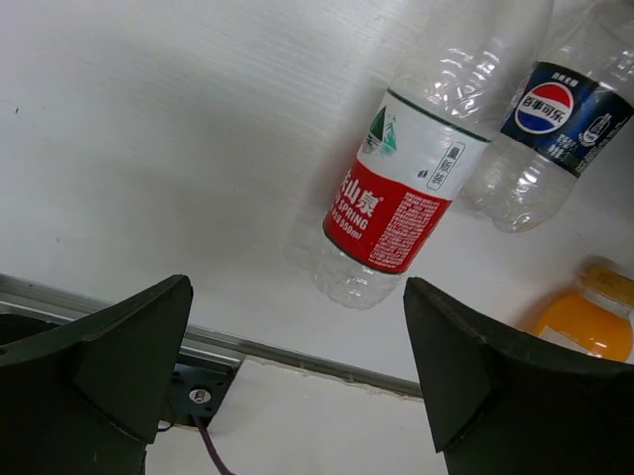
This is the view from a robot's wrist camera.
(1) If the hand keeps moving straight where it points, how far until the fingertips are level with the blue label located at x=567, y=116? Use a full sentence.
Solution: Looking down the gripper's axis, the fingertips are behind the blue label located at x=567, y=116 by 3.7 inches.
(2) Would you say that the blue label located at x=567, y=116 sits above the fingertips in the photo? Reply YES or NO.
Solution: YES.
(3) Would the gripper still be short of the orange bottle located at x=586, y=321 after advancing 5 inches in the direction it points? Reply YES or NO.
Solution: NO
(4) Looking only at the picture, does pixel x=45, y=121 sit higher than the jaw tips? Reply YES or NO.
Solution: YES.
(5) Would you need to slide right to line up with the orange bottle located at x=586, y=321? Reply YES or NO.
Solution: YES
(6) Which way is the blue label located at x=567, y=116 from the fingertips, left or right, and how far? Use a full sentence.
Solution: The arm's lateral step to align the jaws with the blue label located at x=567, y=116 is 5.4 inches right.
